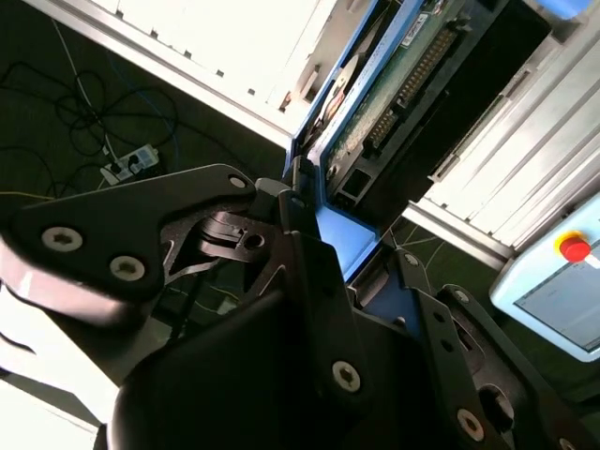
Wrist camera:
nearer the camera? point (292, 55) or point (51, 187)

point (292, 55)

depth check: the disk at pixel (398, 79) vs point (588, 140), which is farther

point (588, 140)

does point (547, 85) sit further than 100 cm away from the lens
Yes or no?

No

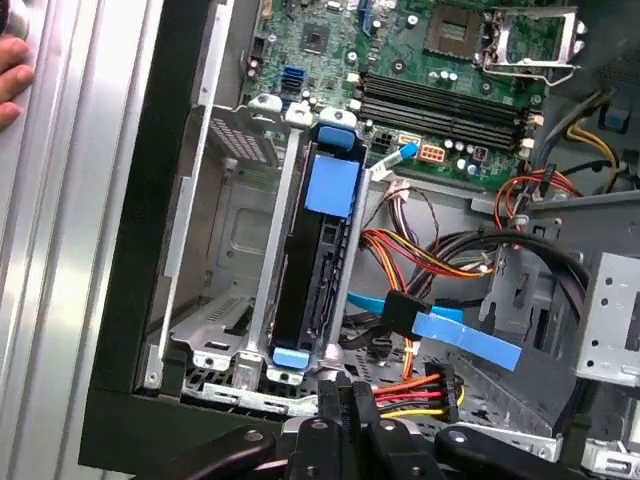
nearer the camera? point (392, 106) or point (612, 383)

point (612, 383)

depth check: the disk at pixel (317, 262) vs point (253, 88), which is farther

point (253, 88)

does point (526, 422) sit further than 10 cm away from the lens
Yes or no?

Yes

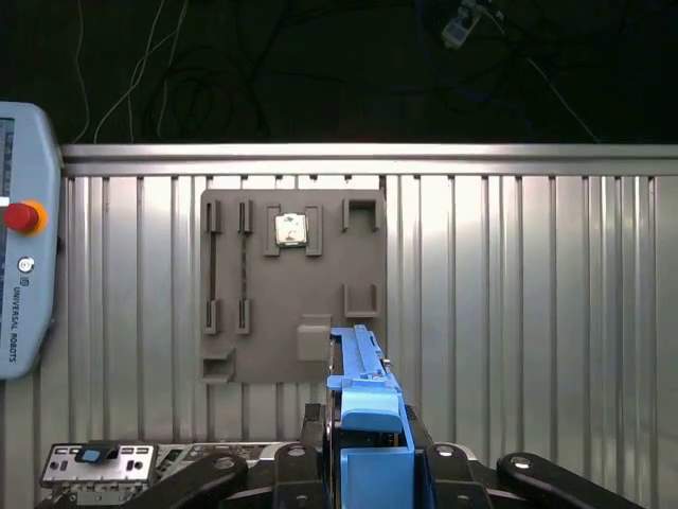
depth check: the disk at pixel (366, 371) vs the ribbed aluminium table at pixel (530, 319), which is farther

ribbed aluminium table

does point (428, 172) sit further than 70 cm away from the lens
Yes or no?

No

